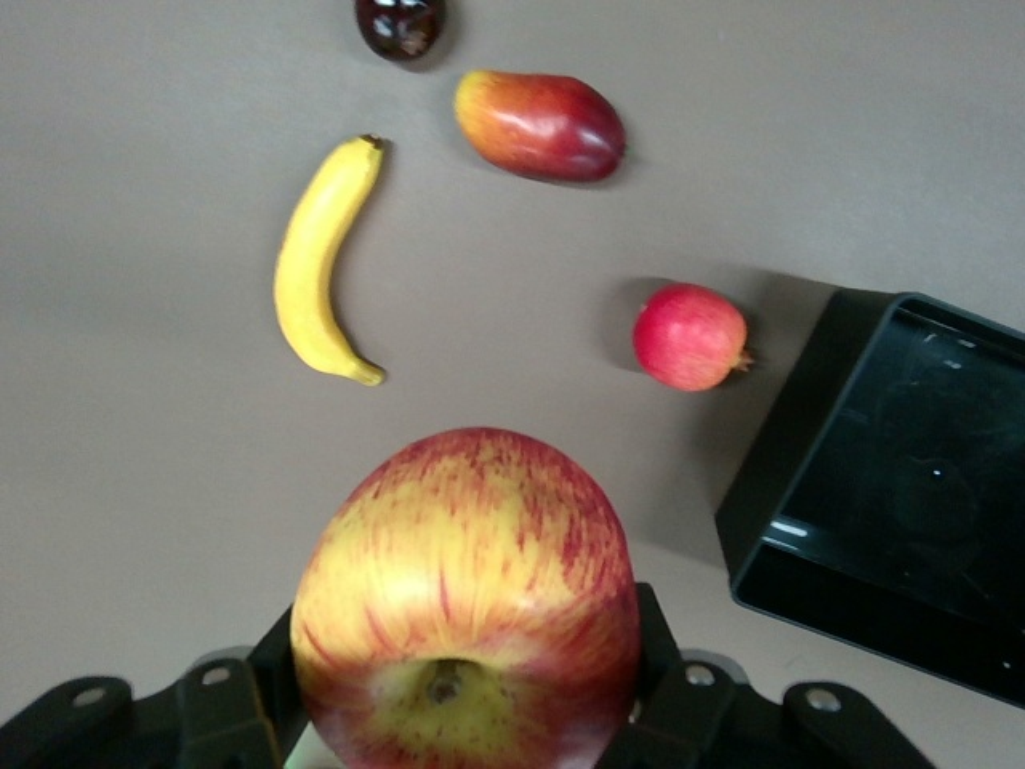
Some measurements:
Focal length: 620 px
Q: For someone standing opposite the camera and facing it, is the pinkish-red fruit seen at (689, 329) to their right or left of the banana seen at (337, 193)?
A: left
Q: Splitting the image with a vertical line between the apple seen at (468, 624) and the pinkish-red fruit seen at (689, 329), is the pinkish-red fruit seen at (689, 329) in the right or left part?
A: right
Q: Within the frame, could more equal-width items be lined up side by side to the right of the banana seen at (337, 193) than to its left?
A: yes
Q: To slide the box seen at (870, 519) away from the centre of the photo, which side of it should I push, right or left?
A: left
